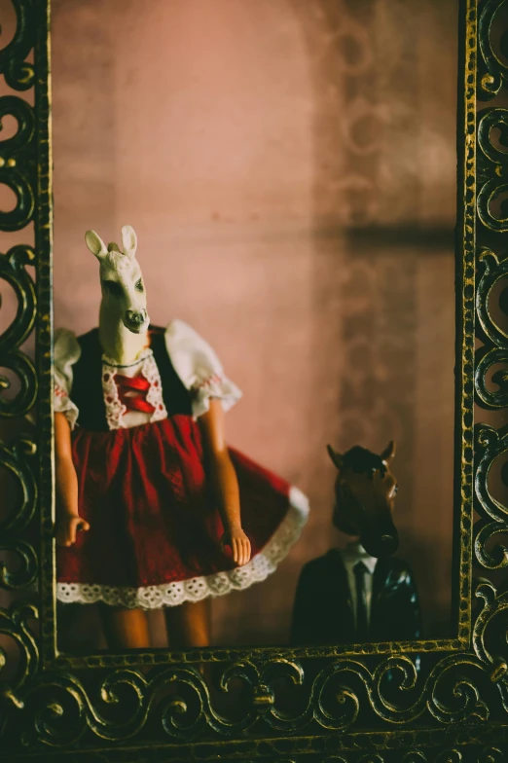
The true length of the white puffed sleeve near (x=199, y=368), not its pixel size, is 4.4 cm.
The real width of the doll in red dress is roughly 9.5 cm.
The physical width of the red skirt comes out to 10.5 cm.
